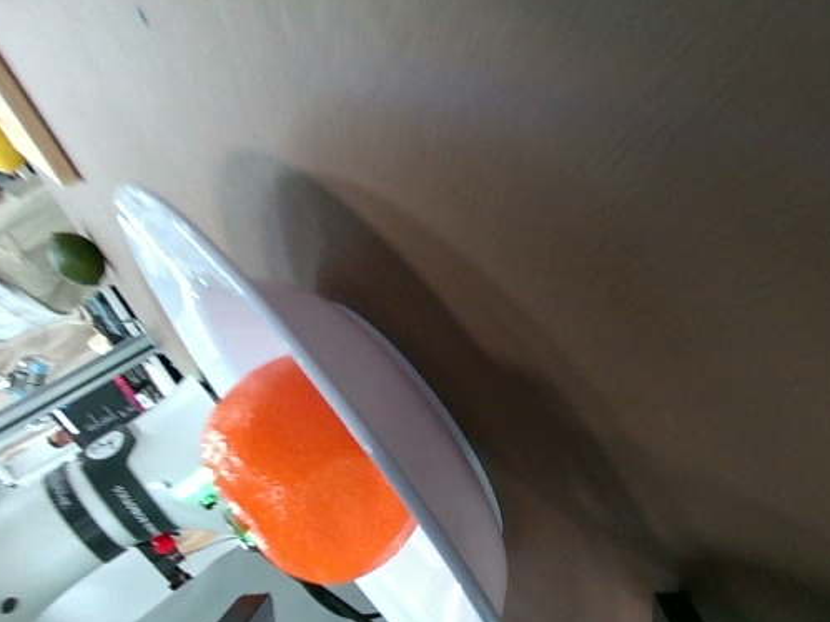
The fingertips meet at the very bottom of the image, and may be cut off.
Operator: how much do we shift the wrist sideways to center the fingers on the orange near <298, 473>
Robot: 0.045 m to the left
Operator: Give the vertical distance between the gripper's pointing direction and the orange near <298, 473> in the hand-mounted camera view.
Robot: 0.030 m up
Operator: How much does the wrist need to advance for the fingertips to be even with the orange near <298, 473>?
Robot: 0.012 m
